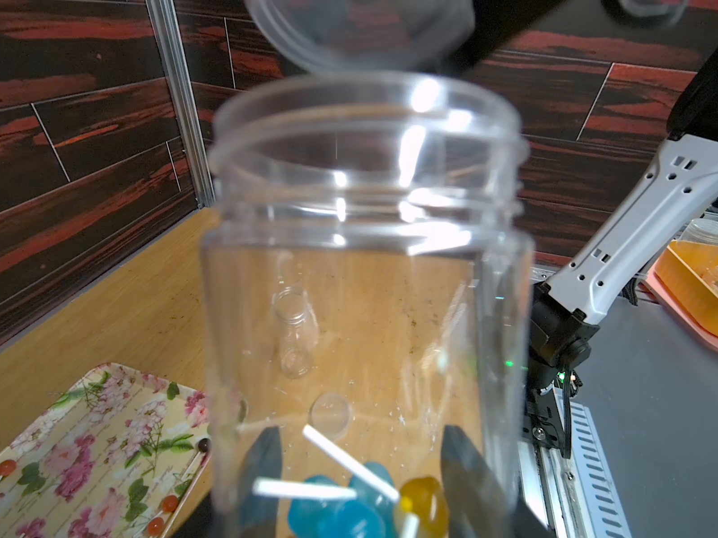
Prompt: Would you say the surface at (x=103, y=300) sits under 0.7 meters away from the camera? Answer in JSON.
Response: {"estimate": true}

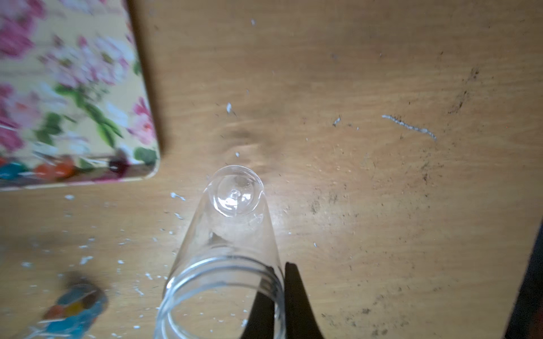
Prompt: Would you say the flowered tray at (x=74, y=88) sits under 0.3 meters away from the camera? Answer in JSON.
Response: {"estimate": true}

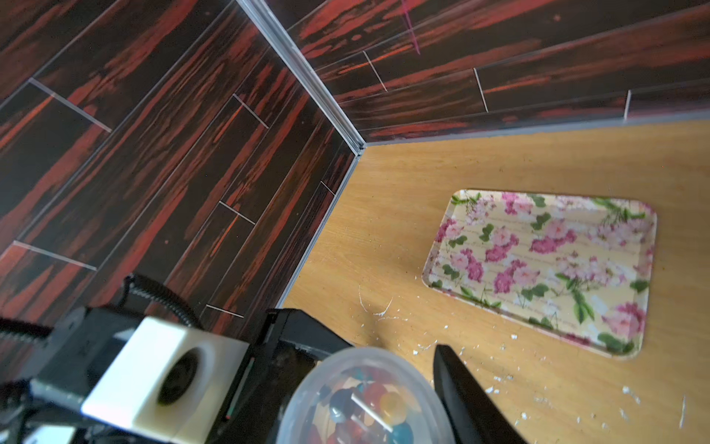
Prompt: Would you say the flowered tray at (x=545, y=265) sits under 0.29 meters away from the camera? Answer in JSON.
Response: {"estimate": false}

